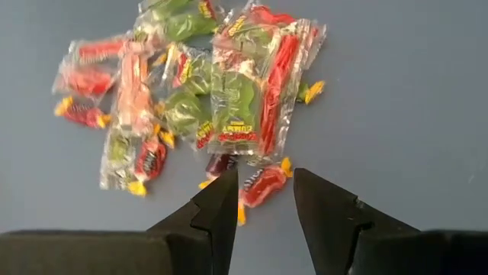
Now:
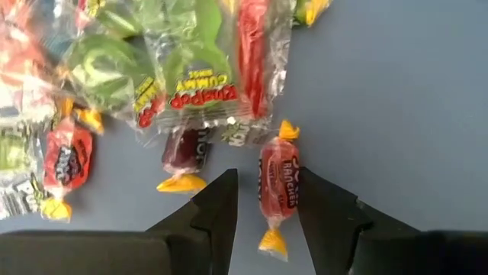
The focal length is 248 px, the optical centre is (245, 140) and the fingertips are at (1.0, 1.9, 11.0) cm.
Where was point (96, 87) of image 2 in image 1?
[178, 121]
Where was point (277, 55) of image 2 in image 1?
[284, 118]
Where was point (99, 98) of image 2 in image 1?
[176, 127]
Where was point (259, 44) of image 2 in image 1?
[274, 111]
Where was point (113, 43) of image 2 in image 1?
[191, 98]
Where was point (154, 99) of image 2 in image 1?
[208, 133]
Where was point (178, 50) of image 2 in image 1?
[227, 109]
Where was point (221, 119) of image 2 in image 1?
[244, 151]
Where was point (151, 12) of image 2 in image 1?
[216, 88]
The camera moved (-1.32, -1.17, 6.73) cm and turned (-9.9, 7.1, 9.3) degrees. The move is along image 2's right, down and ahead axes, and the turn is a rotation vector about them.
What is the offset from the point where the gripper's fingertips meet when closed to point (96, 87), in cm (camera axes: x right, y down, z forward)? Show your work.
Match in image 1: (178, 121)
Lens distortion: small
Without the rotation = (178, 121) rotated by (9.9, -7.1, -9.3) degrees = (136, 90)
Parallax in x = 136 - 96 = 40 px
Pixels from centre = 136 - 245 = -109 px
Depth = (focal length * move right - pixels from centre * move ahead) / parallax = (248 * (-1.32) - (-109) * 6.73) / 40 = (-327.36 - (-733.57)) / 40 = 406.21 / 40 = 10.2 cm
Right of the camera = (x - centre x) * depth / focal length = (96 - 245) * 10.2 / 248 = -6.1 cm
Down from the camera = (y - centre y) * depth / focal length = (87 - 140) * 10.2 / 248 = -2.2 cm
Offset = (right, down, depth) - fingertips = (-6.1, -2.2, 10.2) - (1.0, 1.9, 11.0) = (-7.1, -4.1, -0.8) cm
Between the fingers? no
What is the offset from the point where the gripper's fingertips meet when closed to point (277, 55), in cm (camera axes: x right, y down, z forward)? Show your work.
Match in image 1: (284, 118)
Lens distortion: small
Without the rotation = (284, 118) rotated by (9.9, -7.1, -9.3) degrees = (246, 71)
Parallax in x = 246 - 277 = -31 px
Pixels from centre = 246 - 245 = 1 px
Depth = (focal length * move right - pixels from centre * move ahead) / parallax = (248 * (-1.32) - 1 * 6.73) / (-31) = (-327.36 - 6.73) / (-31) = -334.09 / (-31) = 10.8 cm
Right of the camera = (x - centre x) * depth / focal length = (277 - 245) * 10.8 / 248 = 1.4 cm
Down from the camera = (y - centre y) * depth / focal length = (55 - 140) * 10.8 / 248 = -3.7 cm
Offset = (right, down, depth) - fingertips = (1.4, -3.7, 10.8) - (1.0, 1.9, 11.0) = (0.4, -5.6, -0.2) cm
Between the fingers? no
